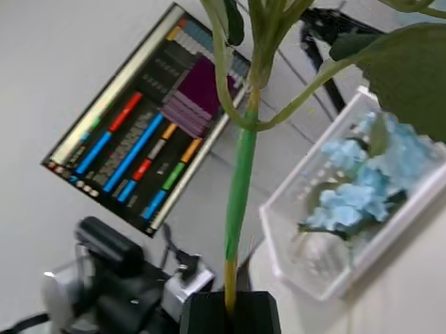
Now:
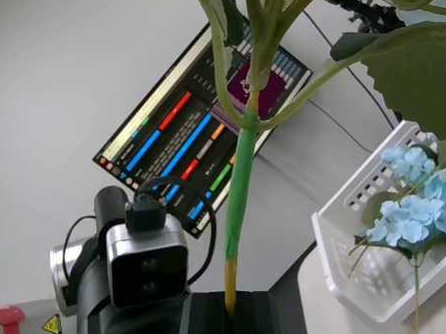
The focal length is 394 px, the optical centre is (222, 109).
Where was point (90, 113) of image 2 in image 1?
[37, 116]
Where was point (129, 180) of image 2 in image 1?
[80, 183]
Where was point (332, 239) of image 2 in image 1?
[278, 228]
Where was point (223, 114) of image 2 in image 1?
[175, 114]
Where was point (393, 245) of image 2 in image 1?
[331, 229]
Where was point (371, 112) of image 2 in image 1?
[316, 107]
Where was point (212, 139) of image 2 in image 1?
[163, 138]
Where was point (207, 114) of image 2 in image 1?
[158, 114]
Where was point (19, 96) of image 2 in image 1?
out of view
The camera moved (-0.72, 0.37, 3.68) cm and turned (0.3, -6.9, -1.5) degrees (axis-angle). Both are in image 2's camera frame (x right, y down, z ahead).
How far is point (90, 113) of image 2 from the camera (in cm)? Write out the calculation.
In image 1: (37, 116)
Lens distortion: small
Without the rotation = (37, 116) rotated by (-0.3, 6.9, 1.5) degrees = (92, 114)
Disparity in x = 92 - 90 = 2 px, too small to triangulate
Estimated depth ≈ 230.6 cm
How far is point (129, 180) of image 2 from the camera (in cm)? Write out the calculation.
In image 1: (80, 183)
Lens distortion: small
Without the rotation = (80, 183) rotated by (-0.3, 6.9, 1.5) degrees = (130, 179)
Disparity in x = 130 - 129 = 1 px, too small to triangulate
Estimated depth ≈ 193.1 cm
